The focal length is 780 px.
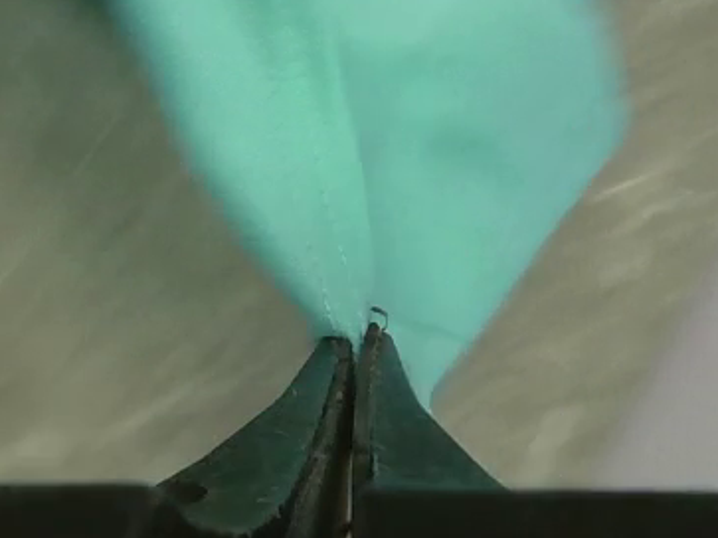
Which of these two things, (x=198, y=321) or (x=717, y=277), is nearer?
(x=198, y=321)

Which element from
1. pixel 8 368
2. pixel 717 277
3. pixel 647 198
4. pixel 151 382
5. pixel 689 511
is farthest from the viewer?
pixel 717 277

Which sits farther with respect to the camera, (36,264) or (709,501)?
(36,264)

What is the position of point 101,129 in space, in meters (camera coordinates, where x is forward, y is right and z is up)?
(0.325, -0.107, 0.058)

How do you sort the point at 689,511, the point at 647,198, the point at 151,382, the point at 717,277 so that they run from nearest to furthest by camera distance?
1. the point at 689,511
2. the point at 151,382
3. the point at 647,198
4. the point at 717,277

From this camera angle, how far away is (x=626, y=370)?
48.6 cm

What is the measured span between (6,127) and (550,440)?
0.328 m

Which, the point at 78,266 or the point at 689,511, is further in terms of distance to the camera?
the point at 78,266

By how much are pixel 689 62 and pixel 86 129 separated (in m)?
0.406

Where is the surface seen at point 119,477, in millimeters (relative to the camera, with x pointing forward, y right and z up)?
(327, -99, -87)

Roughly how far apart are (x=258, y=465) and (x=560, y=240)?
1.305ft

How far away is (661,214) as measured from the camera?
1.665 ft

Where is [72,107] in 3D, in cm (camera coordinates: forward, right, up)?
(31.9, -11.7, 6.6)

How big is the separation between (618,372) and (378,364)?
15.58 inches

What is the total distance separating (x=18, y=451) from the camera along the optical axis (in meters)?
0.308

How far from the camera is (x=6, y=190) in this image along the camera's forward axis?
1.005 feet

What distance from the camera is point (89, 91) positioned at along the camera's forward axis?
1.059ft

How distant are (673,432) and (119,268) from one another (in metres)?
0.354

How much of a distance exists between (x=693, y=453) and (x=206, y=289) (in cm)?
31.4

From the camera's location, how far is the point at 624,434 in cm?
48.5

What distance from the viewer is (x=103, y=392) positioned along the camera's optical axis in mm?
324

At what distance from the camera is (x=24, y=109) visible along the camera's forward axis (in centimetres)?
31.0

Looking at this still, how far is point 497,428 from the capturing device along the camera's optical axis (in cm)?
43.1
